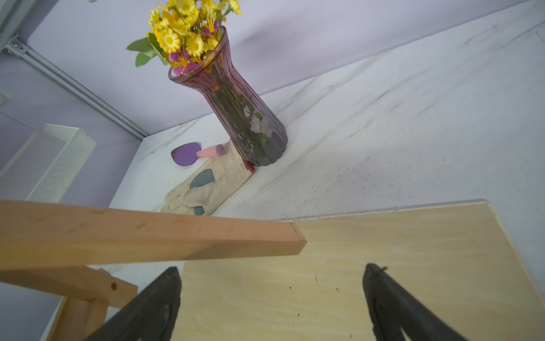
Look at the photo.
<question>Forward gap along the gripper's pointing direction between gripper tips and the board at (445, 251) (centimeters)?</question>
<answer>9.0 centimeters</answer>
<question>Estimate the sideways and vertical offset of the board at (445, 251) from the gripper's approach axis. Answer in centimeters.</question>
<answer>Right by 19.6 centimeters, down by 8.6 centimeters</answer>
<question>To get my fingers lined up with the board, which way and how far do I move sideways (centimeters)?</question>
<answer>Right by 19.6 centimeters</answer>
